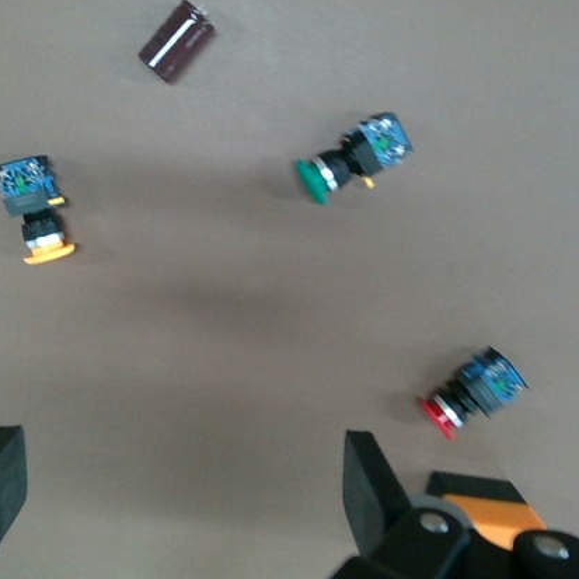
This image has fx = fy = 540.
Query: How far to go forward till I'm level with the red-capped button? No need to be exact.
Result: 26 cm
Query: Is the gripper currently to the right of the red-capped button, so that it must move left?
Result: No
